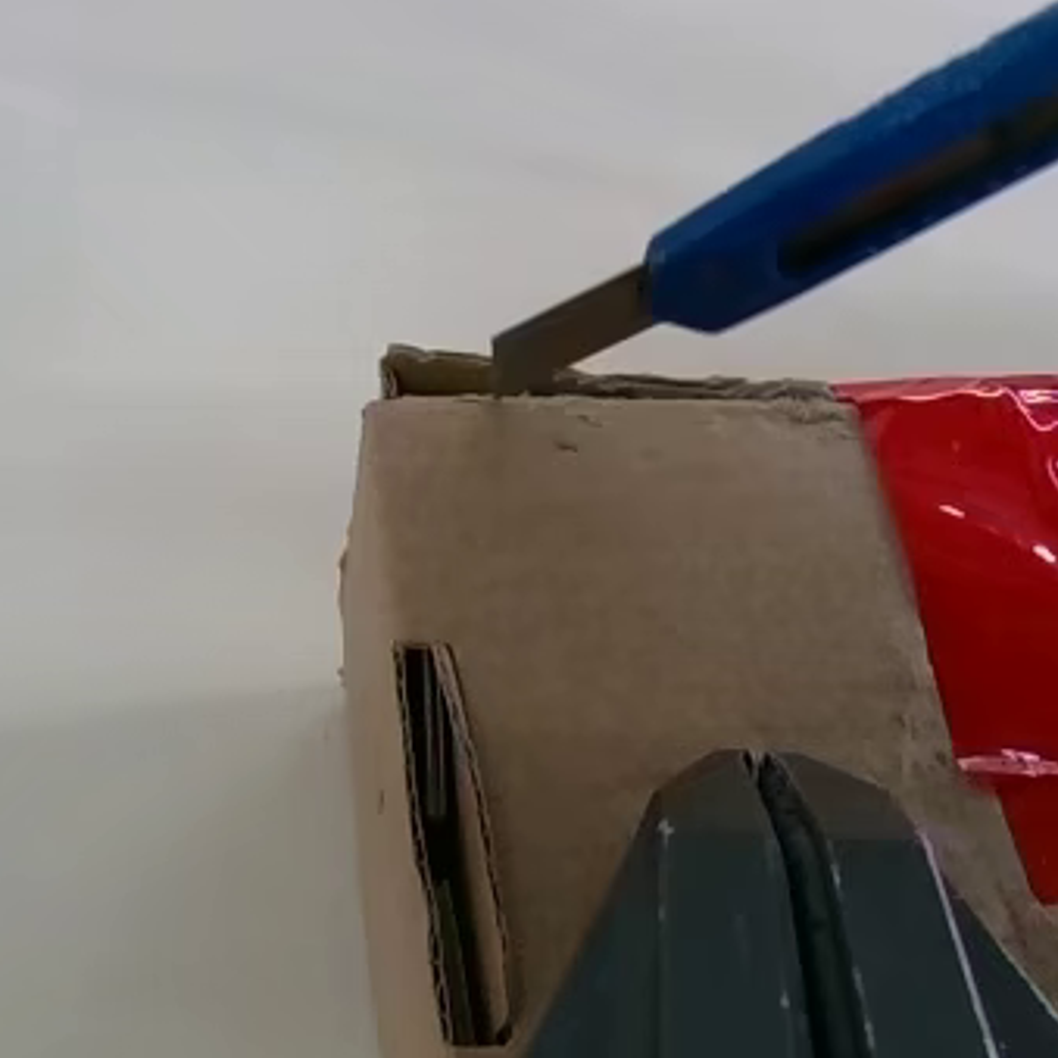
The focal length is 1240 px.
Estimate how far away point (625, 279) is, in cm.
11.5
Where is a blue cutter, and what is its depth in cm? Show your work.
Position in the image: (987, 120)
Endpoints: (945, 67), (1001, 189)
Size in pixels = √((1001 - 945)² + (189 - 67)²) = 134 px
Real size ≈ 1.1 cm
Distance from the camera = focal length × real size / size in pixels = 1240 × 1.1 / 134 = 10.2 cm
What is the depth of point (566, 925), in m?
0.095
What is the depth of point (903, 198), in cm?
10.3
